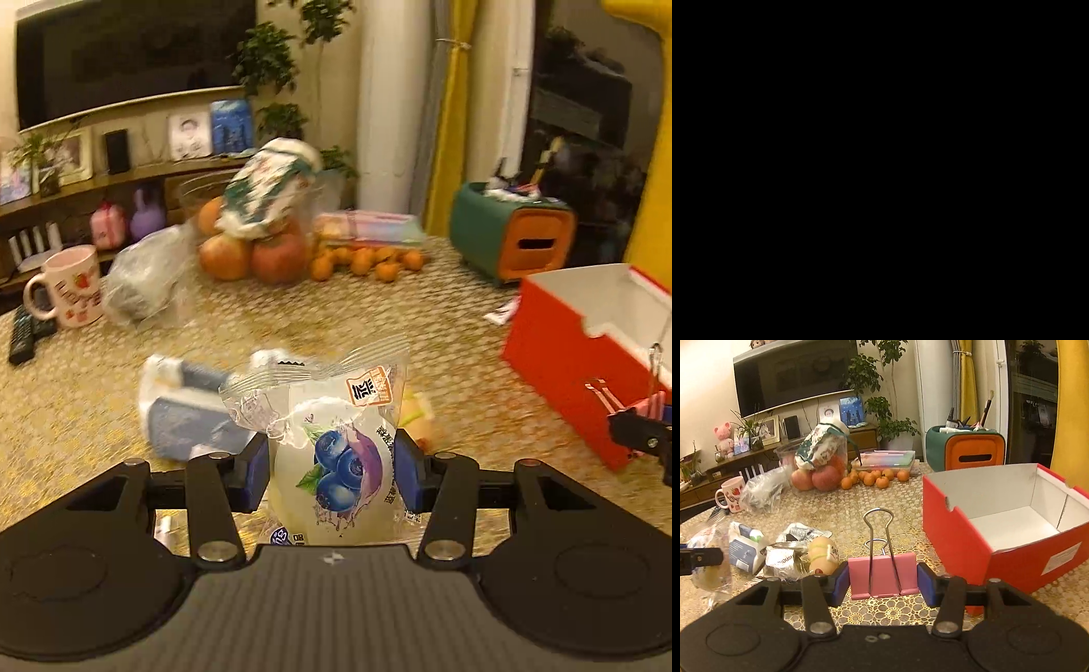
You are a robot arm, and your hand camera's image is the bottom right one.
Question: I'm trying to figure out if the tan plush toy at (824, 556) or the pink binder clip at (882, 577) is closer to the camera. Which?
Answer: The pink binder clip

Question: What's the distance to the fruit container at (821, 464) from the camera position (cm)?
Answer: 57.4 centimeters

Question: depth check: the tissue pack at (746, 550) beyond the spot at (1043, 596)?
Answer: Yes

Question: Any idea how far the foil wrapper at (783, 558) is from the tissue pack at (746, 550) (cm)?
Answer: 9.9 centimeters

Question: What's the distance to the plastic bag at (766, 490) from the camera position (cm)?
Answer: 53.2 centimeters

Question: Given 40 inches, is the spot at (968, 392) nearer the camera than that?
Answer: No

